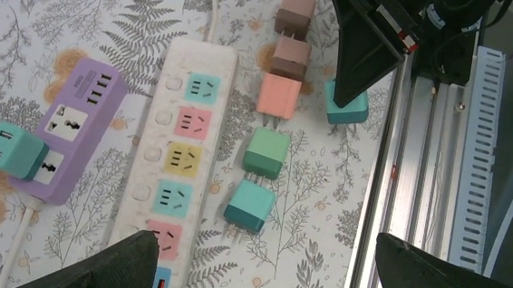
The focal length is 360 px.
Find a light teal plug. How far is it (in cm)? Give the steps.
Pixel: (11, 151)
Edge pixels: (3, 171), (25, 129)
Apparent size = √((25 - 3)² + (171 - 129)²) = 47 px
Real size ≈ 4.1 cm
Distance = focal length · real size / apparent size = 360 · 4.1 / 47 = 31.4 cm
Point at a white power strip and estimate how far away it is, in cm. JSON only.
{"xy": [179, 148], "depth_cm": 36.5}
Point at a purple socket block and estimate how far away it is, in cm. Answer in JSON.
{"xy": [71, 130], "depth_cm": 36.3}
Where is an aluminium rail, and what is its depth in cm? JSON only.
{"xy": [429, 203], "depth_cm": 40.0}
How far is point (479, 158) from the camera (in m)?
0.418
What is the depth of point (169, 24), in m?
0.438
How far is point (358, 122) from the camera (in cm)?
41.9
